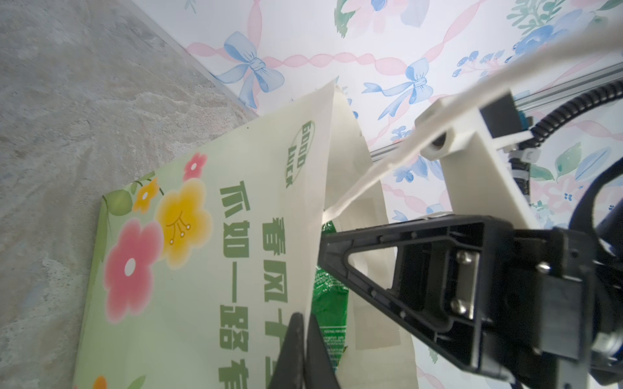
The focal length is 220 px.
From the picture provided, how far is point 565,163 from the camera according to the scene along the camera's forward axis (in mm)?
590

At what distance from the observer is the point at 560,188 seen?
581 millimetres

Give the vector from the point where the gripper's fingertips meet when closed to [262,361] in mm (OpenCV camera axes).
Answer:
(-18, 16, 2)

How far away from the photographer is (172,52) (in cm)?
36.4

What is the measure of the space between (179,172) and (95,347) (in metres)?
0.15

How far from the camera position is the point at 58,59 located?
9.08 inches

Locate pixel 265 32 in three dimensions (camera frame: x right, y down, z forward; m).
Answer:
(-0.078, -0.295, 0.409)

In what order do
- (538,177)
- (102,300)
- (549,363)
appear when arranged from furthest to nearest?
(538,177) → (102,300) → (549,363)

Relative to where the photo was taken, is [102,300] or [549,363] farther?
[102,300]

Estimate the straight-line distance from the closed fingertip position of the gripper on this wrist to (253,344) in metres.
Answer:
0.03

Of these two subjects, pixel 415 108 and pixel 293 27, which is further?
pixel 415 108

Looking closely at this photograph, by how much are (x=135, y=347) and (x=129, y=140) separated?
0.766ft

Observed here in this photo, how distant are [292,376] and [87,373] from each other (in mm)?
224

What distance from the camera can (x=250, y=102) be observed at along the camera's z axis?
549mm

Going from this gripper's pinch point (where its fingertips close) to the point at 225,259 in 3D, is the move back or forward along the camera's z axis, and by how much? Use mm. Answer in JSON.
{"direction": "forward", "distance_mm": 28}

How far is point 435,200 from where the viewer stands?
0.72 meters

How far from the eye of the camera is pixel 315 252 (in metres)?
0.09

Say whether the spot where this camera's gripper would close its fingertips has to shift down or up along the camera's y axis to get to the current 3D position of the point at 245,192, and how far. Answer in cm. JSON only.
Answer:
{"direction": "up", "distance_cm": 5.5}

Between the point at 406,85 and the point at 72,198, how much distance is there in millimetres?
664

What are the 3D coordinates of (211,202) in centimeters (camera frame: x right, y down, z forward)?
(-6.1, 0.1, 14.0)

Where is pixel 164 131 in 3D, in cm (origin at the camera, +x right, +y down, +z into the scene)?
(-20.8, -9.5, 31.9)

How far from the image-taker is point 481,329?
0.337ft

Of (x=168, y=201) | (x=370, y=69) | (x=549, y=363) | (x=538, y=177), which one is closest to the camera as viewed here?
(x=549, y=363)

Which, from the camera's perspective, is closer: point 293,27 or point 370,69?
point 293,27

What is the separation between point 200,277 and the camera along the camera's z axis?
0.419 ft

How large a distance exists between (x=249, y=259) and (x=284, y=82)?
49.2 cm
